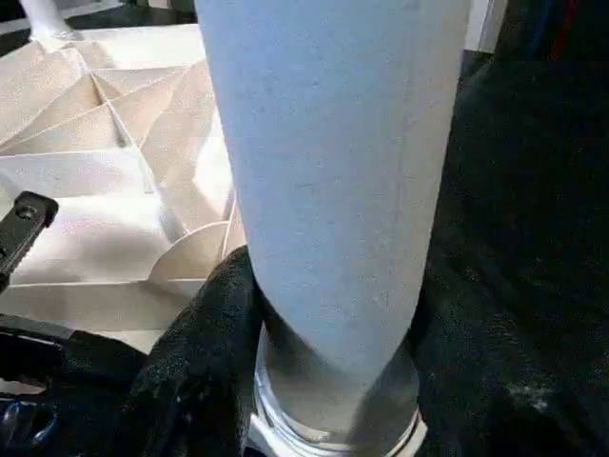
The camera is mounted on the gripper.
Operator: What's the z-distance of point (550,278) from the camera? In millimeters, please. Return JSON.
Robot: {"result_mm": 262}
